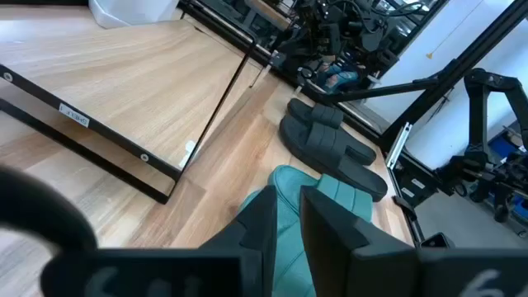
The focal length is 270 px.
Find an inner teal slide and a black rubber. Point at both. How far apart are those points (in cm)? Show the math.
Inner teal slide: pixel (292, 276), depth ≈ 23.9 cm
Black rubber: pixel (319, 114), depth ≈ 58.3 cm
Gap across the image ≈ 21.5 cm
Depth gap = 58.3 - 23.9 = 34.4 cm
Total distance = sqrt(gap across the image^2 + depth gap^2) = sqrt(21.5^2 + 34.4^2) = 40.6 cm
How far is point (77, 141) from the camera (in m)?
0.26
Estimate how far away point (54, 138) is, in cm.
25.1
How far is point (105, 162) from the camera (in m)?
0.26
